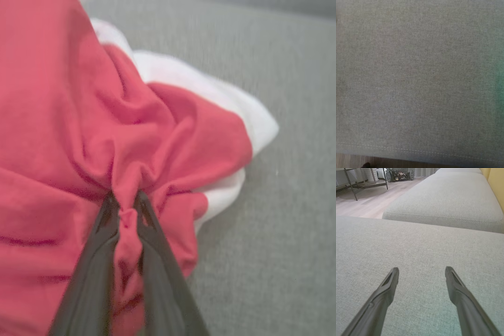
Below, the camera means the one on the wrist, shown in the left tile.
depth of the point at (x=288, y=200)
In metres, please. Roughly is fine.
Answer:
0.12
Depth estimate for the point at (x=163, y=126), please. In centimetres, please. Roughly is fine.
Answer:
11
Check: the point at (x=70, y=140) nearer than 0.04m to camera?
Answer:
no
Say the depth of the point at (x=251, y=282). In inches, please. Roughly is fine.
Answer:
4
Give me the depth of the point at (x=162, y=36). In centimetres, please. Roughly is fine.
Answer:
18
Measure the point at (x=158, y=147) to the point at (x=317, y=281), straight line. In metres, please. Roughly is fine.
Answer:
0.09
